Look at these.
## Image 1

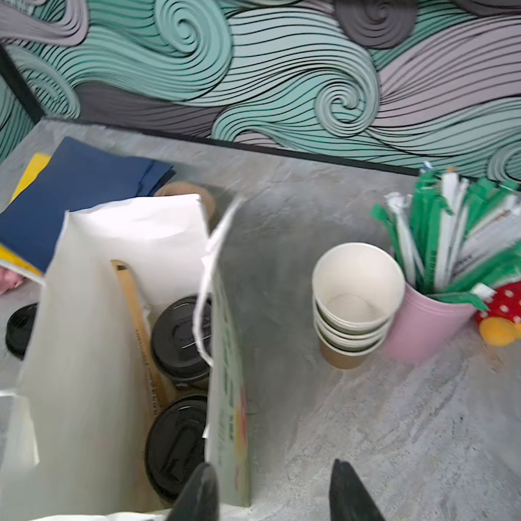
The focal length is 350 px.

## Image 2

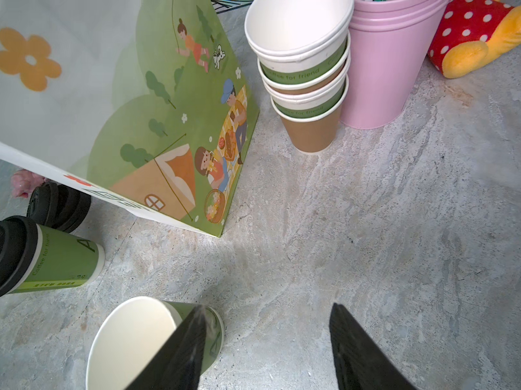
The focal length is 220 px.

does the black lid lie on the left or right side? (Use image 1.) Left.
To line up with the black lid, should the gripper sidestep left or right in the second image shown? Left.
